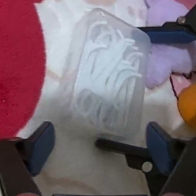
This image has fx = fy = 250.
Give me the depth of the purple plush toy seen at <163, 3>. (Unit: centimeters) Approx. 22.9 cm.
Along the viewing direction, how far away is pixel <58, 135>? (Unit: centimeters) Approx. 17.2 cm.
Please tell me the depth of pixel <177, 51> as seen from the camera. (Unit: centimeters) Approx. 22.3 cm.
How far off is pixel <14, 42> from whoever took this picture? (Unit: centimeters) Approx. 16.6 cm.
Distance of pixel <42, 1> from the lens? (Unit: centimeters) Approx. 18.5 cm.
